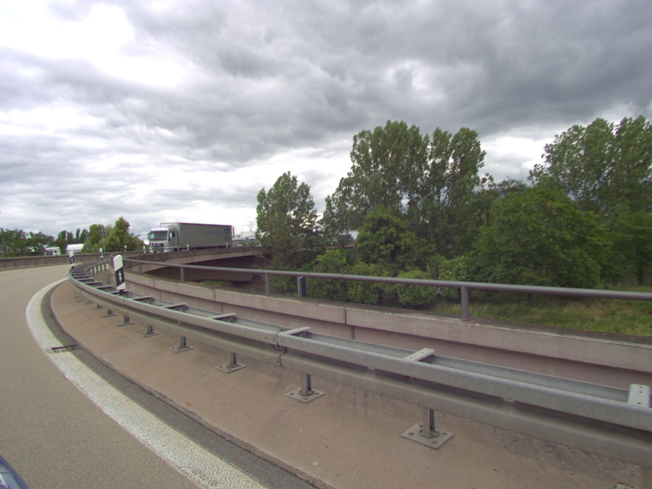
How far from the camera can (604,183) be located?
203 ft

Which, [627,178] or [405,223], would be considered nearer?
[405,223]

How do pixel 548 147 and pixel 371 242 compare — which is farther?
pixel 548 147

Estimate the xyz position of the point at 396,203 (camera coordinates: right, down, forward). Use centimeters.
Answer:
(929, -531, 5661)

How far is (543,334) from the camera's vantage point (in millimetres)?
38555

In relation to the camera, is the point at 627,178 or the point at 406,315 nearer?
the point at 406,315

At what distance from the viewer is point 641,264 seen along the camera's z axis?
51317mm

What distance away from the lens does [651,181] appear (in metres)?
55.7

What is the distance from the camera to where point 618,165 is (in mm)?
54047

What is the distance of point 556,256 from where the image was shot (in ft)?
146

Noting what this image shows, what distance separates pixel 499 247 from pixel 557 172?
78.8ft

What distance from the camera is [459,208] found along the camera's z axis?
55.2 metres

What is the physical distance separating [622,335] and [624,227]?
19099 millimetres

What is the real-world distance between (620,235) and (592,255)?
318 inches

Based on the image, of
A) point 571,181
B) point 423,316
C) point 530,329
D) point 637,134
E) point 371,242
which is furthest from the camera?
point 571,181

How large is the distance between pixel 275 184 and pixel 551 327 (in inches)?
1679

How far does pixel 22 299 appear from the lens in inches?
513

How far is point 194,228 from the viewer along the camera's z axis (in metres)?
53.0

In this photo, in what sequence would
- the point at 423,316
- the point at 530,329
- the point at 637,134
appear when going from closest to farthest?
the point at 530,329 → the point at 423,316 → the point at 637,134

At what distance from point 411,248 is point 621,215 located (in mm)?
26612

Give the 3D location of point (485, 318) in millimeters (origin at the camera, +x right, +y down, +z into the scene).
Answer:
(15661, 7013, 42122)

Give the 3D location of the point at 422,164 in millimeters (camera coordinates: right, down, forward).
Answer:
(15115, -12131, 66989)

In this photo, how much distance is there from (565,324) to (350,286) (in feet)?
69.9
